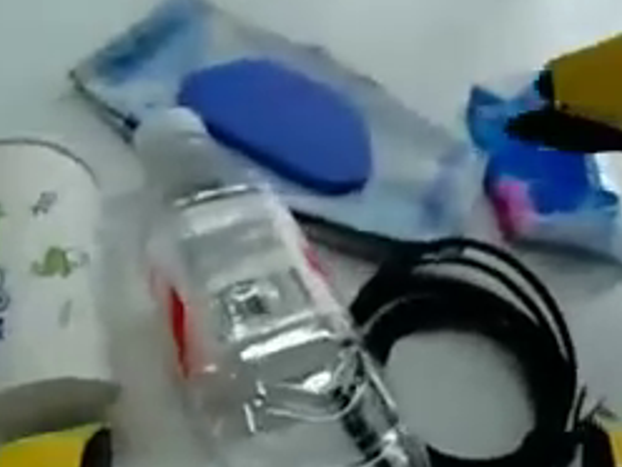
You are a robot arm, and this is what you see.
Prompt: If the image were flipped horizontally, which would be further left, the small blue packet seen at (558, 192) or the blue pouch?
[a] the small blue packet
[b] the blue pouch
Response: a

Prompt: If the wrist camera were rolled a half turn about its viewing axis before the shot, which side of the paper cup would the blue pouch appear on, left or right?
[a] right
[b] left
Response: b

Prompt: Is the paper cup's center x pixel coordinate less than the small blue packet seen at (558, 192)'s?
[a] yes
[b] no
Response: a

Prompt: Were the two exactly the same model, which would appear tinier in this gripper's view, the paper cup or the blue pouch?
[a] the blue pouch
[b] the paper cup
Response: a

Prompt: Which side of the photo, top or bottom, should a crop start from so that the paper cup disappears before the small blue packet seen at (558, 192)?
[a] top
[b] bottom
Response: b

